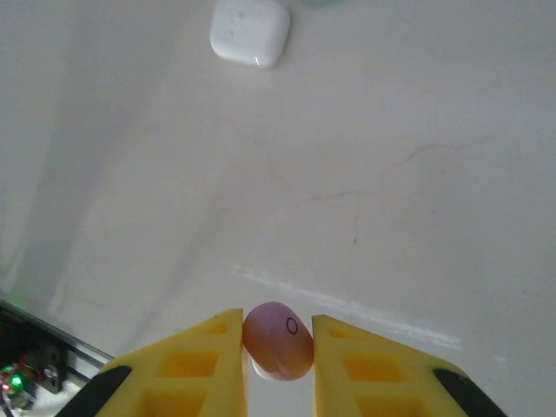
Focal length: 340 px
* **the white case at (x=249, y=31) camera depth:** 234 millimeters
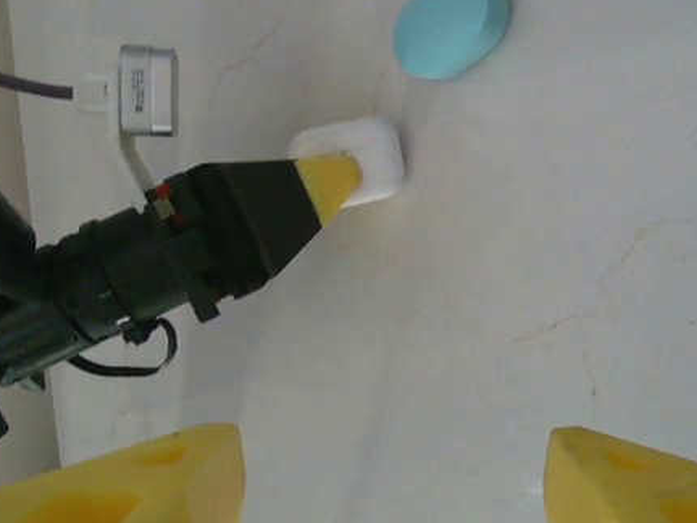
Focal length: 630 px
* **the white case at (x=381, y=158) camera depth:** 330 millimeters
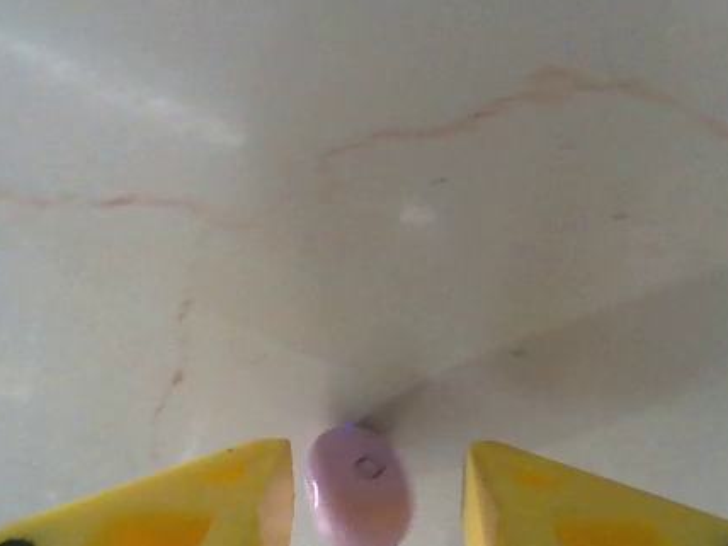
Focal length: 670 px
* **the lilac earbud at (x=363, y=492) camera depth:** 109 millimeters
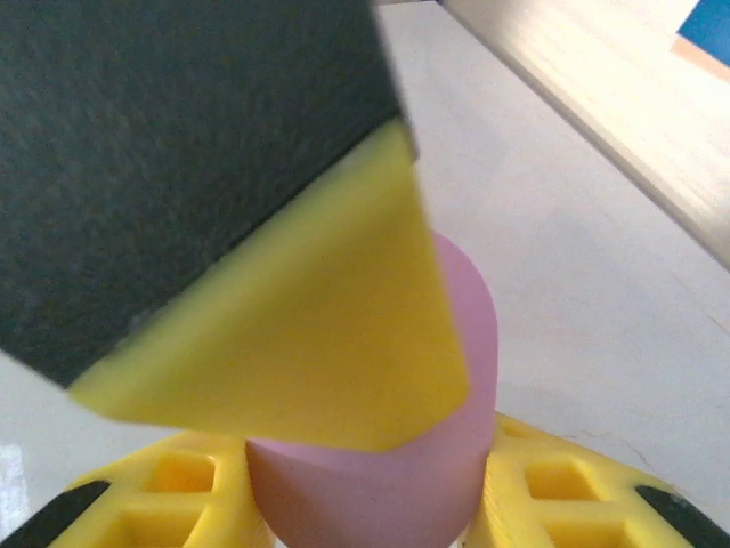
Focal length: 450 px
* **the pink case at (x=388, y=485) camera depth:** 66 millimeters
